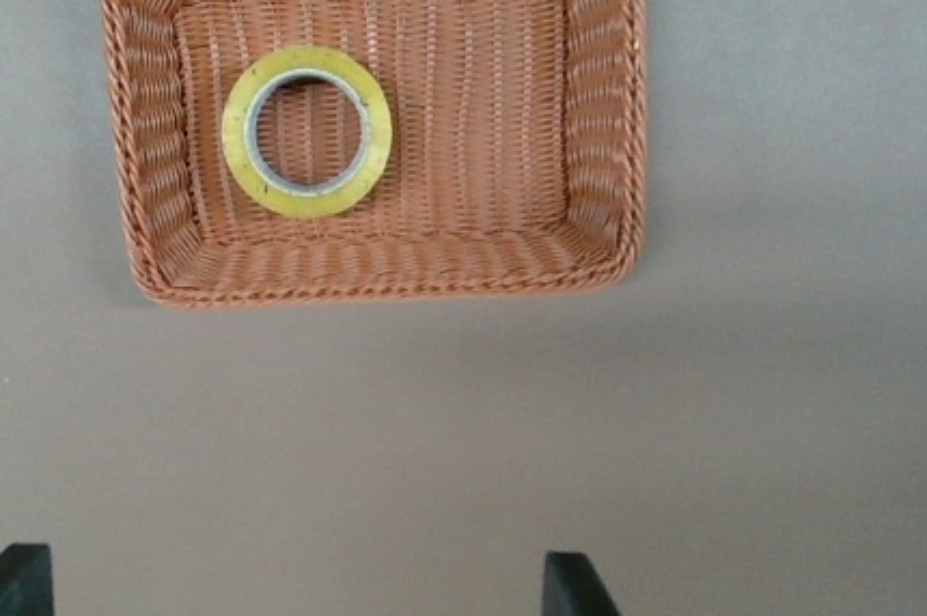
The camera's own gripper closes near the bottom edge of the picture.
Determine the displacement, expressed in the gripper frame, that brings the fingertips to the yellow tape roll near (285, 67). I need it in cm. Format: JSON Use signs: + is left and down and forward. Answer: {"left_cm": 3.3, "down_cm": -16.7, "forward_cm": 39.1}
